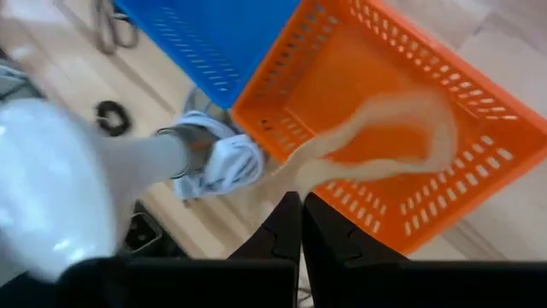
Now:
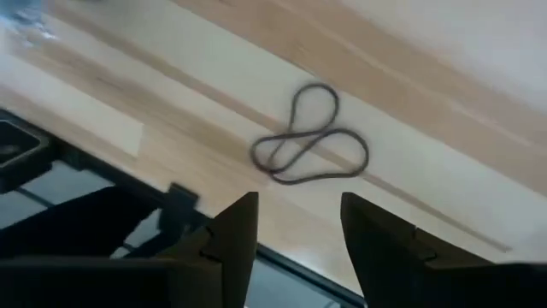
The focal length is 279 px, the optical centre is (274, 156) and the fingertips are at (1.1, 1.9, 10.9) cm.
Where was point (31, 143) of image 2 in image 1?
[151, 234]
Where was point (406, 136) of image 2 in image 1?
out of view
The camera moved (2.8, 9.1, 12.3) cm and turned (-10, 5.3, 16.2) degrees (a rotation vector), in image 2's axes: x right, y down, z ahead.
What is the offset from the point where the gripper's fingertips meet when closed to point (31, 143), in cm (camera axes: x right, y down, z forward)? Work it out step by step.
Same point in image 1: (151, 234)
Lens distortion: small
Corrected for the turn = (151, 234) rotated by (10, -5.3, -16.2) degrees = (146, 221)
Disparity in x = 146 - 31 = 115 px
Pixels from centre = 146 - 274 = -128 px
Depth = (focal length · move right - pixels from centre · move ahead) / disparity = (279 · 2.8 - (-128) · 12.3) / 115 = (781.2 - (-1574.4)) / 115 = 2355.6 / 115 = 20.5 cm
Right of the camera ≈ -18.1 cm
Down from the camera ≈ -0.9 cm
From the fingertips = (right, down, depth) - fingertips = (-18.1, -0.9, 20.5) - (1.1, 1.9, 10.9) = (-19.2, -2.8, 9.6) cm
If I closed now, would that point be between the fingertips? no
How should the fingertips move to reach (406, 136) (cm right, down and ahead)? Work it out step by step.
Same point in image 1: out of view, so can't triangulate
Depth ≈ 16.1 cm
Right of the camera = (x - centre x) · depth / focal length = (406 - 274) · 16.1 / 279 = 7.6 cm
Down from the camera = (y - centre y) · depth / focal length = (136 - 156) · 16.1 / 279 = -1.2 cm
From the fingertips = (right, down, depth) - fingertips = (7.6, -1.2, 16.1) - (1.1, 1.9, 10.9) = (6.5, -3.1, 5.2) cm
If I closed now, would that point be between the fingertips? no
